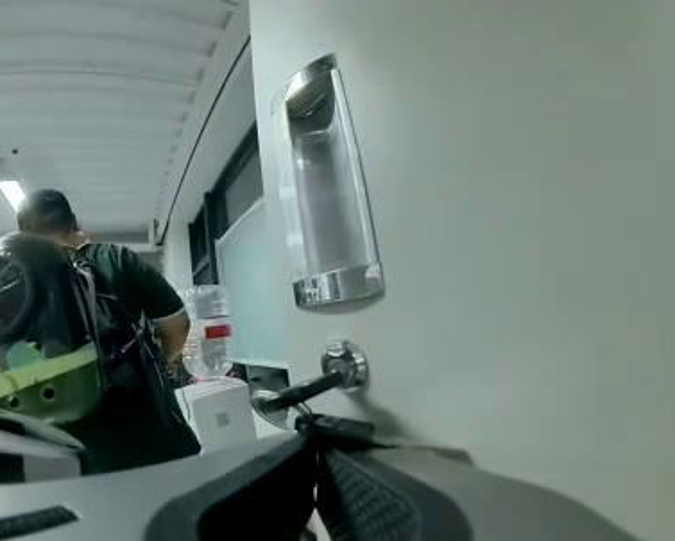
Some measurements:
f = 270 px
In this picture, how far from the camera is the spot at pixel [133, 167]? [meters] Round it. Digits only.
2.5

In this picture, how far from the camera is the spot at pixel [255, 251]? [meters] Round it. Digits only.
2.1

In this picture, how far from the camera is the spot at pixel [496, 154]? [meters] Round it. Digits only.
0.1

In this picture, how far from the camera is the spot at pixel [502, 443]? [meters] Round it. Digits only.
0.1

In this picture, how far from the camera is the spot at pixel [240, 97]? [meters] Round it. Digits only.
1.7

